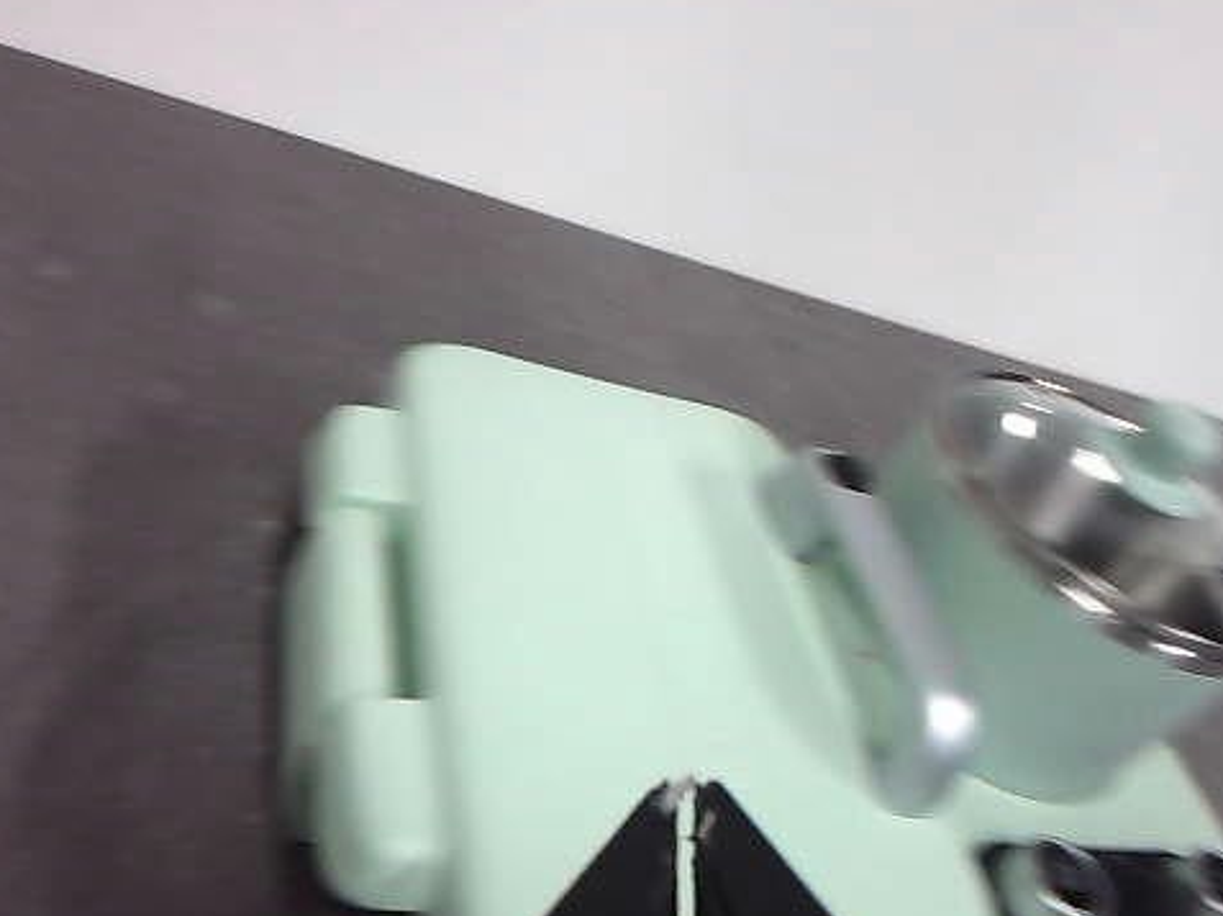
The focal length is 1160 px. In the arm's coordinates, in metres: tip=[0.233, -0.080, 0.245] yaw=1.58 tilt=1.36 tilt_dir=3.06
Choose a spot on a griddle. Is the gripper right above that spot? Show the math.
Griddle: pixel (578, 617)
Spot straight below the gripper: below the picture
Error right in the picture ≈ 0.018 m
Error up in the picture ≈ 0.190 m
Picture right, in the arm's axes = (cos(yaw), sin(yaw)) = (cos(1.58), sin(1.58)) = (-0.009, 1.000)
Picture up, in the arm's axes = (-sin(yaw), cos(yaw)) = (-1.000, -0.009)
Move = error right * picture right + error up * picture up = 0.018 * (-0.009, 1.000) + 0.190 * (-1.000, -0.009) = (-0.190, 0.016) m
Goal = tip + move = (0.233, -0.080) + (-0.190, 0.016) = (0.043, -0.064) m
Length of the move = sqrt((-0.190)^2 + 0.016^2) = 0.191 m
Lined up (within 0.02 m)? 0.191 >= 0.02, so no
